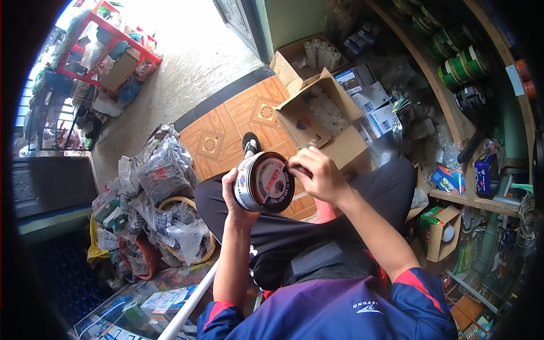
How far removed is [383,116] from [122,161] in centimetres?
137.4

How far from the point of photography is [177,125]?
100.2cm

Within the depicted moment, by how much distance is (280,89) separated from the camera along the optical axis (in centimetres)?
95.7

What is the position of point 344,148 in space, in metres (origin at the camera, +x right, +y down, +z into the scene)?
(0.266, -0.090, 0.697)

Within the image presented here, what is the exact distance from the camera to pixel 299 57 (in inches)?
31.51

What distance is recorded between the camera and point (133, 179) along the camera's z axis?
76.8 centimetres

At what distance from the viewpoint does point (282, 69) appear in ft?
2.538

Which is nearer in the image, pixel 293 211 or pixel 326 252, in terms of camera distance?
pixel 326 252

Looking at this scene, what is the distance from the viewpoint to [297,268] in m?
0.358

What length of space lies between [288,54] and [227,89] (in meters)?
0.444

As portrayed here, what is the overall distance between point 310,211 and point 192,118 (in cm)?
92.9

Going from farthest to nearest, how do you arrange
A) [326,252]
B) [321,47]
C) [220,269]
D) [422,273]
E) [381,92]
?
[321,47] > [381,92] > [326,252] > [220,269] > [422,273]

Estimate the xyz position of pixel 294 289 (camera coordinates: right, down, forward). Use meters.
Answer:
(0.029, 0.244, 0.293)

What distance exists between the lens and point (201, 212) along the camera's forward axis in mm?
457

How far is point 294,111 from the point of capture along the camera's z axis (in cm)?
71.0

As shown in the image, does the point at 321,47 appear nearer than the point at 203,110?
Yes

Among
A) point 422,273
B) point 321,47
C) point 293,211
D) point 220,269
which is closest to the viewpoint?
point 422,273

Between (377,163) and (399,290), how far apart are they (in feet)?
2.025

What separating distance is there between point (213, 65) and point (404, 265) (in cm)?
143.7

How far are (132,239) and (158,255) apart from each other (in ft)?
0.833

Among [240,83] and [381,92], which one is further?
[240,83]

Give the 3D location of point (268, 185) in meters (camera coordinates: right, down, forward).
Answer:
(-0.022, 0.027, 0.305)

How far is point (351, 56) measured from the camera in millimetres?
688
